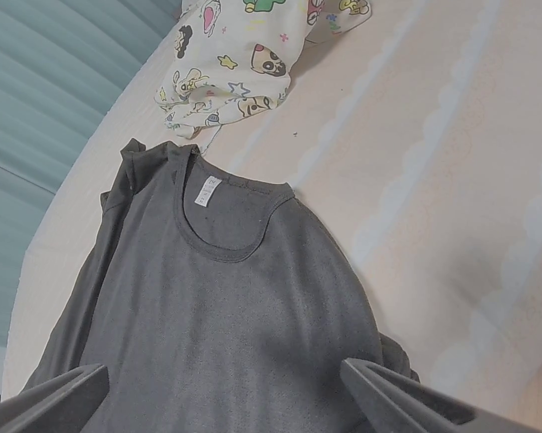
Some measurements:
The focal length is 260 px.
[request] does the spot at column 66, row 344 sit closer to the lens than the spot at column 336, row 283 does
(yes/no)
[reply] no
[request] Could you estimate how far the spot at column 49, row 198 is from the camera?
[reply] 127.1 centimetres
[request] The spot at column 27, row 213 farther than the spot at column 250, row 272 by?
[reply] 103.2 centimetres
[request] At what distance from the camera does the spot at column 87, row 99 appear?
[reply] 119.5 centimetres
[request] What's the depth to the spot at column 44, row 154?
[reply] 114.7 centimetres
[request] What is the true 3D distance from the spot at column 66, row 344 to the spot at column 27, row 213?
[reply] 159.0 centimetres
